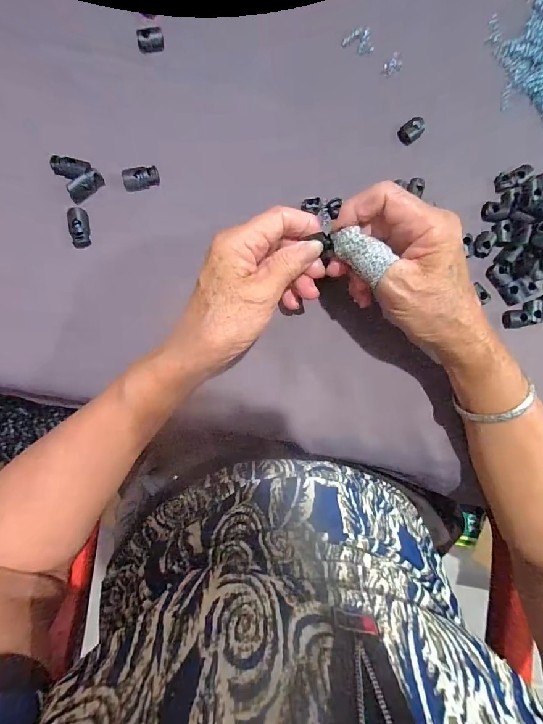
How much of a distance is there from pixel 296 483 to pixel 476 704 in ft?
0.540

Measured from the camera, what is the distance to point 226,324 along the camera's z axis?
0.219 m

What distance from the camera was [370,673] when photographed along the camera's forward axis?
0.581 ft

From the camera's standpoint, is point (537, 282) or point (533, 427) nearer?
point (533, 427)

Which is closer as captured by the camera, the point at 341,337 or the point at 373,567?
the point at 373,567

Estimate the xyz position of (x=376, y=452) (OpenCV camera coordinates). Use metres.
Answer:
(0.089, 0.078, 0.300)

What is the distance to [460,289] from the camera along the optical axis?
0.726ft

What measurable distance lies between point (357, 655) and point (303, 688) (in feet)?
0.122

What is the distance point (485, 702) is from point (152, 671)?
170mm

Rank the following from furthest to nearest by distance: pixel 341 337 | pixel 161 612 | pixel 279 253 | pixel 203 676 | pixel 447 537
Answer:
1. pixel 447 537
2. pixel 341 337
3. pixel 279 253
4. pixel 161 612
5. pixel 203 676

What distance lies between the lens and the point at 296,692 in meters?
0.162

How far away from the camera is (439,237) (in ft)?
0.705

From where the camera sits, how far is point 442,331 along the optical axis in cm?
22.9

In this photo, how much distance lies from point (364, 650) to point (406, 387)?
0.188 m

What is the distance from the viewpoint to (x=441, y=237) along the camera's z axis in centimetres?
21.5

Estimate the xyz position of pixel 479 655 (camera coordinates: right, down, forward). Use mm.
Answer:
(122, 172, 206)

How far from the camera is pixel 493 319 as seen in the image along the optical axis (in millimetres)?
318

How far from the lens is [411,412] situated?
302mm

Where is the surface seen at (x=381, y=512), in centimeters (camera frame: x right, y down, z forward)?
(9.5, 13.0, 30.3)

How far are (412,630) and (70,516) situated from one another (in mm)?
237

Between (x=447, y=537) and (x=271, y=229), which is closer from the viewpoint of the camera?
(x=271, y=229)

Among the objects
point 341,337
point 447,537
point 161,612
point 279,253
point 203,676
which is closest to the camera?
point 203,676

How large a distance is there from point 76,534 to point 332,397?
222 mm
